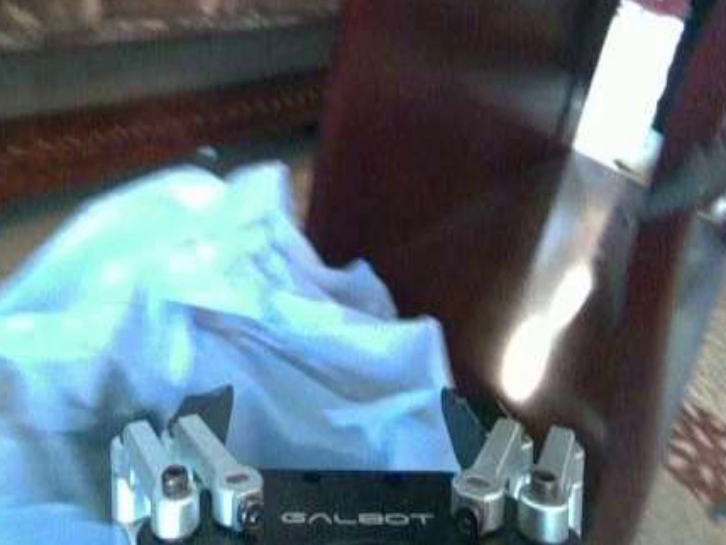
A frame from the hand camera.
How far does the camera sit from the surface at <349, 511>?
12.9cm
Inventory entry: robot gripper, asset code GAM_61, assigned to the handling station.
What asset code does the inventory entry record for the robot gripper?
The asset code recorded for the robot gripper is GAM_61.
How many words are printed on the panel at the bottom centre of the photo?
There is one word printed on the panel.
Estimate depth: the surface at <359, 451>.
31.3cm
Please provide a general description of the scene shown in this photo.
A crumpled, pale blue sheet-like material lies on the left, beside a glossy, dark reddish-brown surface that shows bright reflections. A gripper with silver and black parts appears along the bottom edge. The background is blurred, and part of a patterned surface is visible at the lower right.
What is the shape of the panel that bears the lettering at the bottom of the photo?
Roughly rectangular
